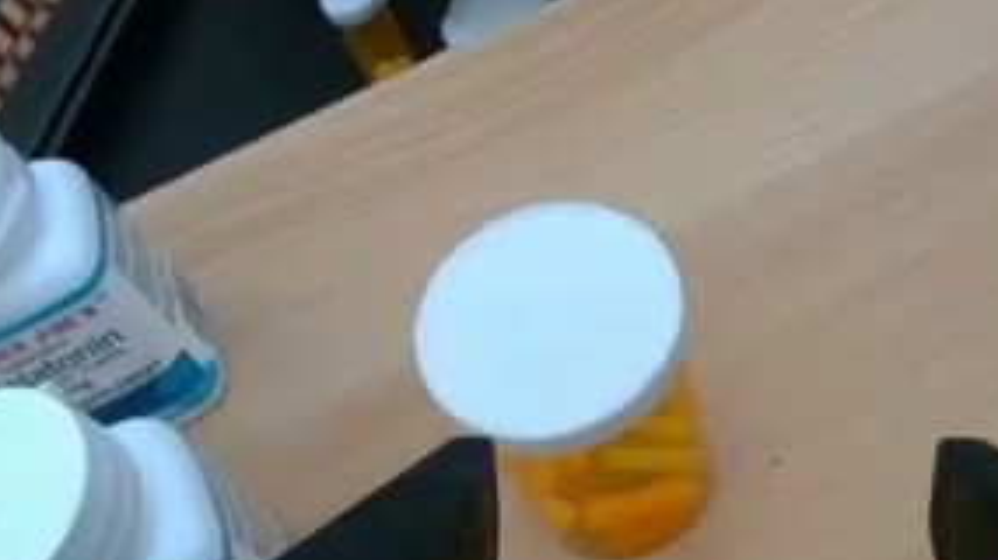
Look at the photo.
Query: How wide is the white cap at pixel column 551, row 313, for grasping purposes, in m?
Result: 0.044 m
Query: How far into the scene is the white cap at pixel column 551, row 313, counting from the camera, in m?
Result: 0.184 m
